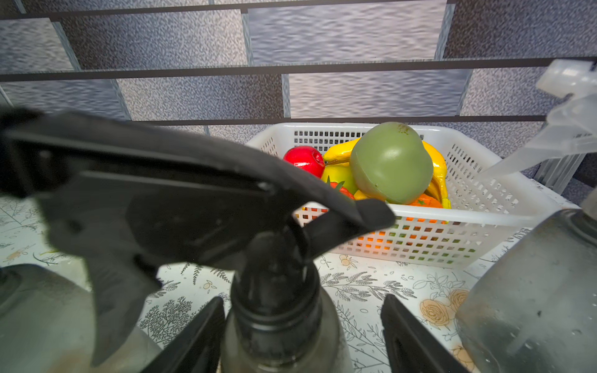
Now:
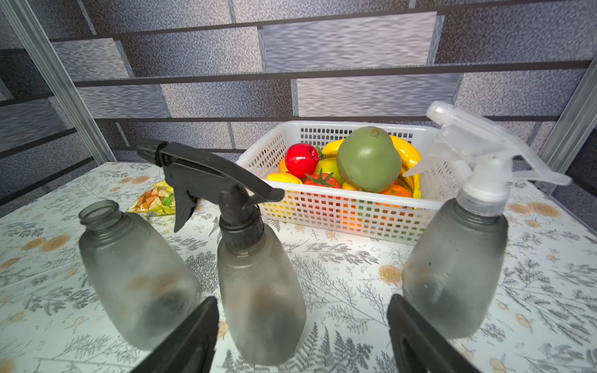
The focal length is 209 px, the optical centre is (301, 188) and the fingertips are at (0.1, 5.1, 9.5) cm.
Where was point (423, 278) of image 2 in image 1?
[509, 328]
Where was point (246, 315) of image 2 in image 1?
out of view
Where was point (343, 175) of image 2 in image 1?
[360, 184]
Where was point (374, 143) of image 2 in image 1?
[403, 141]
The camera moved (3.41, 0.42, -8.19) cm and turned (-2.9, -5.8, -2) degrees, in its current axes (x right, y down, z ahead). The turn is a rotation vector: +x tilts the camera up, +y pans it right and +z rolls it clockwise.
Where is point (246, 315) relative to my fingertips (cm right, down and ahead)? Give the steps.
Same point in image 1: out of view, so can't triangulate
Estimated depth ≈ 17.0 cm
Right of the camera ≈ -4.5 cm
Down from the camera ≈ 9.7 cm
From the fingertips = (right, down, depth) − fingertips = (-4.5, 9.7, 17.0) − (0.1, 5.1, 9.5) = (-4.6, 4.6, 7.5) cm
Would the fingertips close on that exact spot? no
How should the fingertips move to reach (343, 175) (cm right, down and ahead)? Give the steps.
Same point in image 1: (360, 184)
Lens distortion: small
Corrected for the turn = (360, 184) rotated by (2.9, 5.8, 2) degrees = (384, 176)
Parallax in x = 384 − 343 = 41 px
Pixels from centre = 384 − 301 = 83 px
Depth = (focal length × move right − pixels from centre × move ahead) / parallax = (209 × 3.41 − 83 × (-8.19)) / 41 = (712.69 − (-679.77)) / 41 = 1392.46 / 41 = 34.0 cm
Right of the camera ≈ 6.8 cm
Down from the camera ≈ -1.9 cm
From the fingertips = (right, down, depth) − fingertips = (6.8, -1.9, 34.0) − (0.1, 5.1, 9.5) = (6.7, -7.0, 24.5) cm
Would the fingertips close on that exact spot? no
